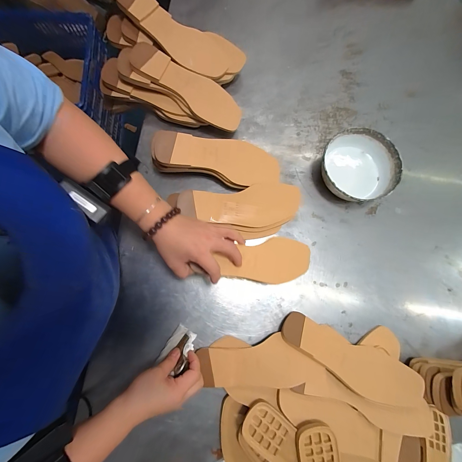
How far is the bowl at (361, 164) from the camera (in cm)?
50.7
